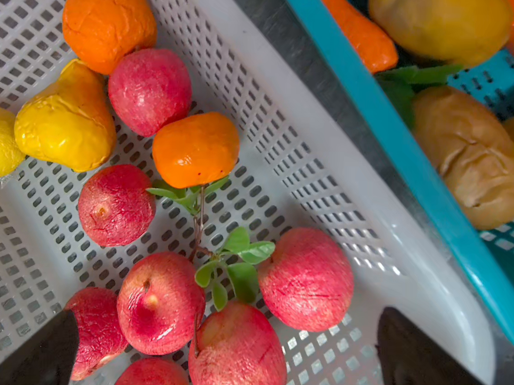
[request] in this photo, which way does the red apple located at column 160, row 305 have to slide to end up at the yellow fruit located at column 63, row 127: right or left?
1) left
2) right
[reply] 1
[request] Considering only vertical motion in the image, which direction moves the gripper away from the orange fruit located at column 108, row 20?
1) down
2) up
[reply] 1
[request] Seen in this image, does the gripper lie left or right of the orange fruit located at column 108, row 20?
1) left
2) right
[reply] 2
